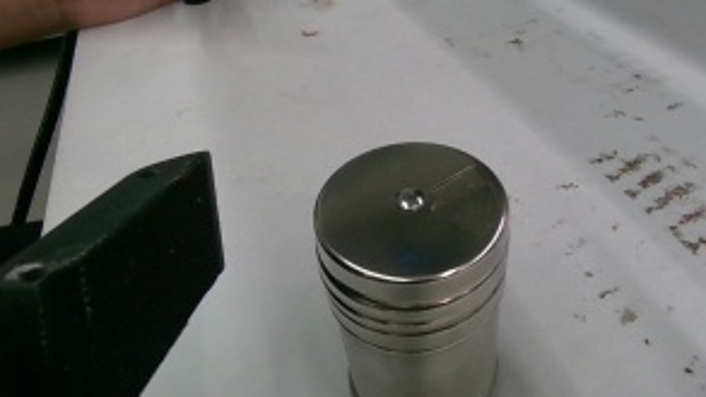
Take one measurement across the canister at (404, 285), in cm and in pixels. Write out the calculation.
Real size ≈ 3.6 cm
Opposite edges: (324, 285), (502, 285)
Size in pixels = 502 - 324 = 178 px
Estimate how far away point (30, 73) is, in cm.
181.0
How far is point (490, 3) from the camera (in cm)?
37.9
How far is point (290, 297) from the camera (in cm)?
18.6
